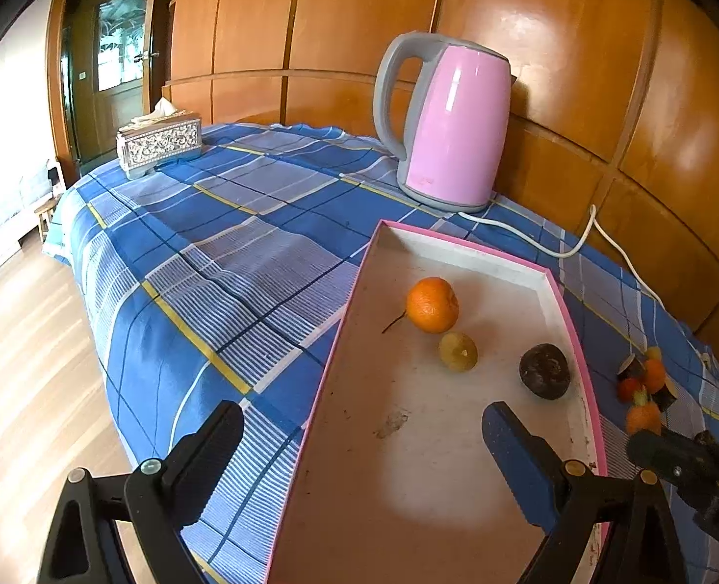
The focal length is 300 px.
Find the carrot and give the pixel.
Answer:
[643, 416]

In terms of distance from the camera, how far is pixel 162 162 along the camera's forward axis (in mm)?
452

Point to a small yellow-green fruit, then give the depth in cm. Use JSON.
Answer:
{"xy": [458, 352], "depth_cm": 18.9}

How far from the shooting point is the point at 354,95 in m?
0.58

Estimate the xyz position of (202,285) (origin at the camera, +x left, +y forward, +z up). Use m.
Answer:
(0.134, 0.234, 0.007)

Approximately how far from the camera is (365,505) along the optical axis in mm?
128

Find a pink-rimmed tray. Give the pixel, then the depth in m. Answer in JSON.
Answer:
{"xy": [350, 315], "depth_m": 0.202}

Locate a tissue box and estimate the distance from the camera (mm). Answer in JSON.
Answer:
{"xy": [160, 141], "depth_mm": 422}

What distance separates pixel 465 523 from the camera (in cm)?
12.2

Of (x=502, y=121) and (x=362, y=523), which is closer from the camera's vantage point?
(x=362, y=523)

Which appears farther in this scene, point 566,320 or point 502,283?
point 502,283

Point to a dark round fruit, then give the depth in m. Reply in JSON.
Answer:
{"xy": [545, 371], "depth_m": 0.182}

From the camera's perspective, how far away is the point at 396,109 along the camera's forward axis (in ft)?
1.79

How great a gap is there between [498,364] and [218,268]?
25.0 cm

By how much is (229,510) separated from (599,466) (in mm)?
235

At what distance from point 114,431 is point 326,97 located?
0.76 metres

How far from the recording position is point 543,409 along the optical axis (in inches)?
7.13

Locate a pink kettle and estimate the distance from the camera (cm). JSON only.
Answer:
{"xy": [453, 121], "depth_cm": 32.2}

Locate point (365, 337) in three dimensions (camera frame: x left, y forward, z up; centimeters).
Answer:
(-0.4, 21.3, -3.2)

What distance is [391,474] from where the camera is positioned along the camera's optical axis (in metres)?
0.14

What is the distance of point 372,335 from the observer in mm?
215

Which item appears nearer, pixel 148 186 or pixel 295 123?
pixel 148 186

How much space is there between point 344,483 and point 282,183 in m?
0.39
